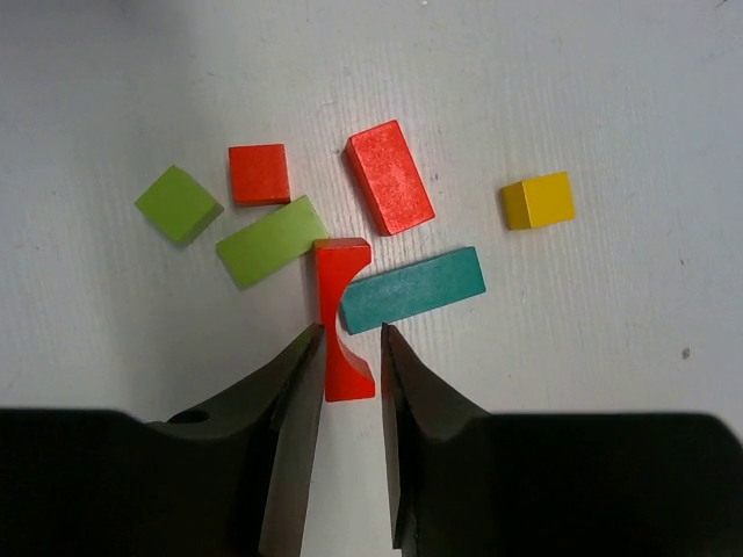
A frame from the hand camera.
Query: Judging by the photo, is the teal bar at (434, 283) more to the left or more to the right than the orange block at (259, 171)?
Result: Right.
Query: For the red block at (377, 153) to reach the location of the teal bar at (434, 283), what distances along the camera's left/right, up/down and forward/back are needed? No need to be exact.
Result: 29 mm to the right; 61 mm down; 21 mm forward.
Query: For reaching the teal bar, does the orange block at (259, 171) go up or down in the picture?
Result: Down.
